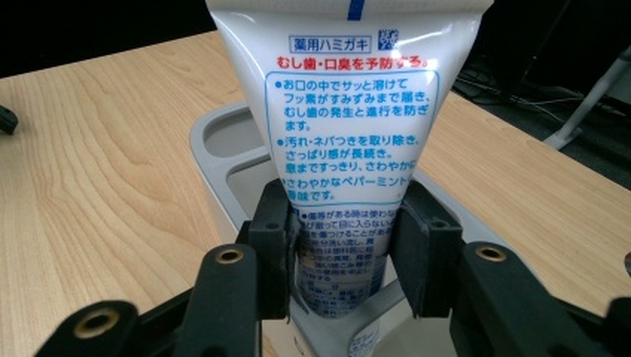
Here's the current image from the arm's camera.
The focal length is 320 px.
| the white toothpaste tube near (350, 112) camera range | 0.071 metres |
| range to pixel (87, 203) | 0.254 metres |
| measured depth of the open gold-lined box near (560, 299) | no open gold-lined box visible |
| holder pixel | (225, 149) |
